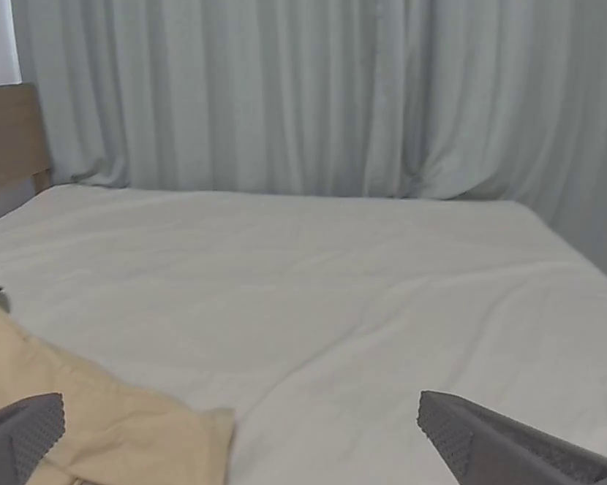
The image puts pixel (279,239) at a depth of 105.6 centimeters.
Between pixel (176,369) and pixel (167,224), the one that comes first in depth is pixel (176,369).
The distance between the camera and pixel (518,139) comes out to 128.3 centimeters.
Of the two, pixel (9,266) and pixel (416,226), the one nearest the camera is pixel (9,266).
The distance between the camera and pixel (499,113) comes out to 123.0 centimeters.
